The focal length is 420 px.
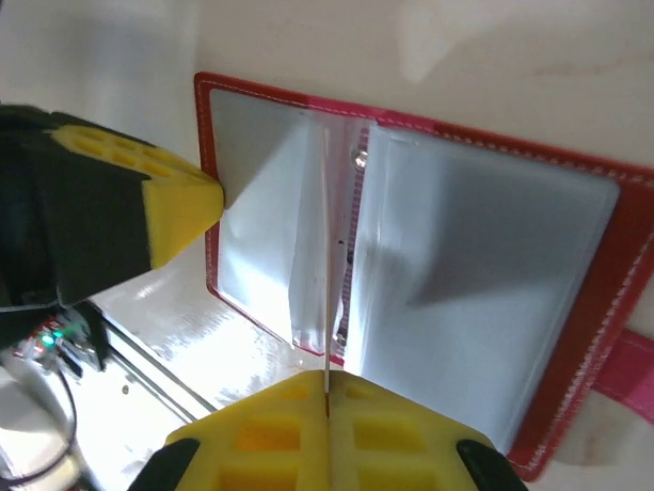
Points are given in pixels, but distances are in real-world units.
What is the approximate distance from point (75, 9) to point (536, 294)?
23.2 centimetres

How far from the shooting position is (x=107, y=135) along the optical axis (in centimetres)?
16.6

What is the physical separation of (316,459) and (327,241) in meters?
0.09

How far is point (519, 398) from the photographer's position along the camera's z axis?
12.3cm

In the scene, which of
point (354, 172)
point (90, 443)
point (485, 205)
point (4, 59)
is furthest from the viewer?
point (90, 443)

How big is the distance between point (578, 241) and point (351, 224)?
0.07 m

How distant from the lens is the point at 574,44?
0.297 ft

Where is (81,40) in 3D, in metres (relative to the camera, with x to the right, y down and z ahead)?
(-0.121, -0.101, 0.203)

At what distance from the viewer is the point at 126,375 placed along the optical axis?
1.143ft

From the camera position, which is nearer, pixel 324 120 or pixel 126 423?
pixel 324 120

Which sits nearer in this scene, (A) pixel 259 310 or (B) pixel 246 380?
(A) pixel 259 310

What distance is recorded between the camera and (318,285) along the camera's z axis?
0.519ft

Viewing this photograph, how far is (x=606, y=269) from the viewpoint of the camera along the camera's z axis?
10.1cm

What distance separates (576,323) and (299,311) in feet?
0.32

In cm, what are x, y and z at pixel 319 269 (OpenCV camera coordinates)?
(-0.3, 0.9, 15.5)

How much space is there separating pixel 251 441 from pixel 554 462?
11.1cm

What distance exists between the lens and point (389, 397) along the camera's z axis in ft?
0.25

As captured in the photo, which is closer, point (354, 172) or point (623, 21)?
point (623, 21)

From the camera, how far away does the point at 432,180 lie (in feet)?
0.37

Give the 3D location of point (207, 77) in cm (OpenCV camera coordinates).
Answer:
(-4.6, -6.5, 16.0)

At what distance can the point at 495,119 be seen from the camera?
10.6cm

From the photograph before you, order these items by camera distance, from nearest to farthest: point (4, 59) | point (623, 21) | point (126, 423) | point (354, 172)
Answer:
point (623, 21) < point (354, 172) < point (4, 59) < point (126, 423)

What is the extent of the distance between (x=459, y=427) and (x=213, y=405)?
23.4 centimetres
